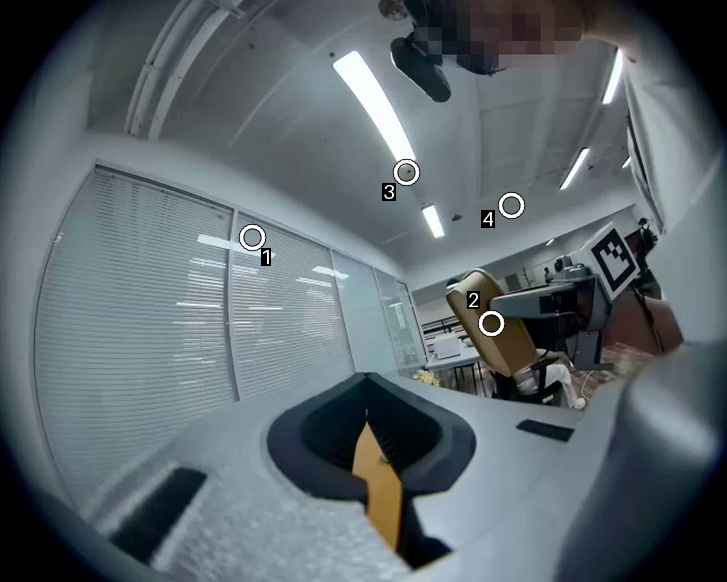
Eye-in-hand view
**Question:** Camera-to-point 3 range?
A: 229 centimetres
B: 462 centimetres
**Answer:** A

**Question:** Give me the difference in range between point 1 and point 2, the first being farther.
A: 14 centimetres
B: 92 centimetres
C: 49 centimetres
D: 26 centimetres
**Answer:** B

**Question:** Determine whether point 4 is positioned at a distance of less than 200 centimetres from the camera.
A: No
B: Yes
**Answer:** A

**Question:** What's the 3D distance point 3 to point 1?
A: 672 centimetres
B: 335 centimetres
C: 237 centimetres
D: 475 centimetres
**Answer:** C

